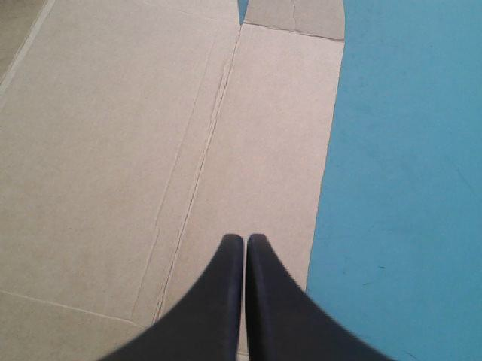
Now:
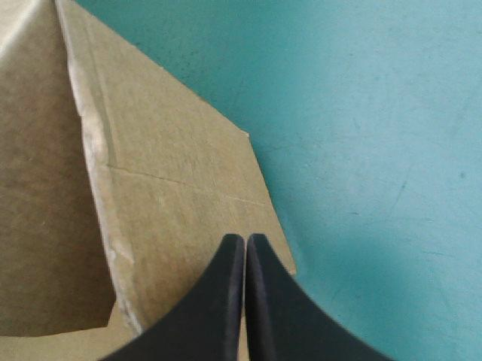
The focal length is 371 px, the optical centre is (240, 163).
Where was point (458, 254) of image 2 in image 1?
[264, 99]
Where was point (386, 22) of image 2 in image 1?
out of view
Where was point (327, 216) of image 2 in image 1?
[171, 84]
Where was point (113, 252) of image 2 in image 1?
out of view
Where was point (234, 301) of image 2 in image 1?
on the gripper
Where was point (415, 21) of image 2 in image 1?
out of view
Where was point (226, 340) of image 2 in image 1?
on the gripper
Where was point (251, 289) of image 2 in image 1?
on the gripper
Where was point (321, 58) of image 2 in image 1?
out of view
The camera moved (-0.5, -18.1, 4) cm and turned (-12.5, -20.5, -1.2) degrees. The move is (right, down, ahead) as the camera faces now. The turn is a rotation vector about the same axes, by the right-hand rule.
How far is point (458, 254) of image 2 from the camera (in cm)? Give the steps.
In image 1: (264, 99)
Lens distortion: small
With the camera's turn undone = (264, 99) rotated by (12.5, 20.5, 1.2) degrees = (417, 1)
Shift in y = 1 - 254 = -253 px
Pixels from centre = 1 - 163 = -162 px
Depth = (focal length · move down - pixels from centre · move ahead) / shift = (371 · (-18.1) - (-162) · 4) / (-253) = (-6715.1 - (-648)) / (-253) = -6067.1 / (-253) = 24.0 cm
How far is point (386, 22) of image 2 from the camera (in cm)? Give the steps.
In image 1: out of view, so can't triangulate
Estimated depth ≈ 28.1 cm
